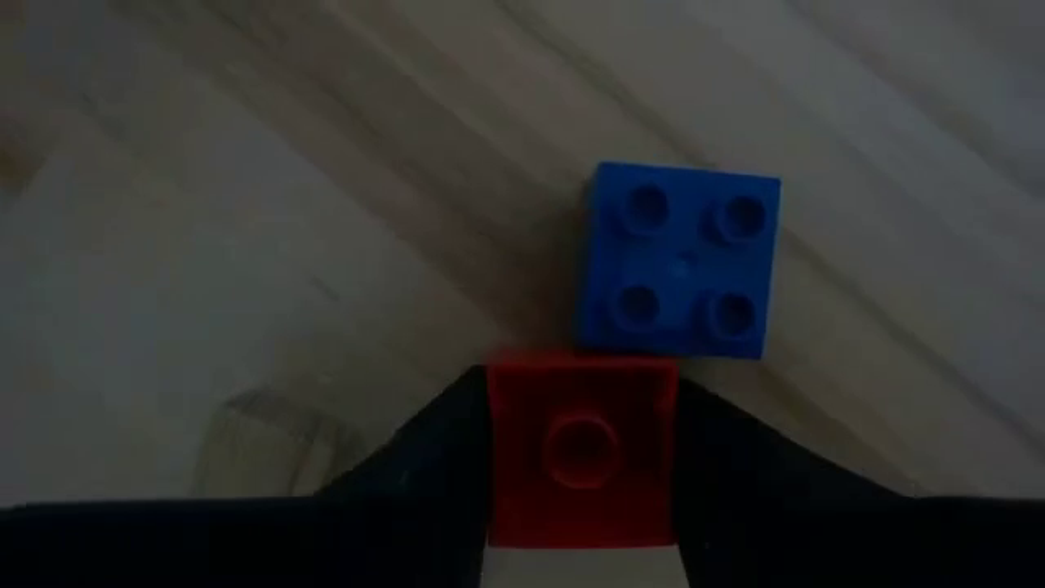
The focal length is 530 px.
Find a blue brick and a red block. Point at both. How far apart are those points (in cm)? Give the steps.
Blue brick: pixel (673, 301), depth ≈ 8.7 cm
Red block: pixel (582, 407), depth ≈ 8.9 cm
Difference across the image ≈ 2.3 cm
Depth difference = 8.9 - 8.7 = 0.2 cm
Distance = √(difference across the image² + depth difference²) = √(2.3² + 0.2²) = 2.3 cm
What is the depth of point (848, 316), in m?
0.109
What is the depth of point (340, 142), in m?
0.106
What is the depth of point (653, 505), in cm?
9.0
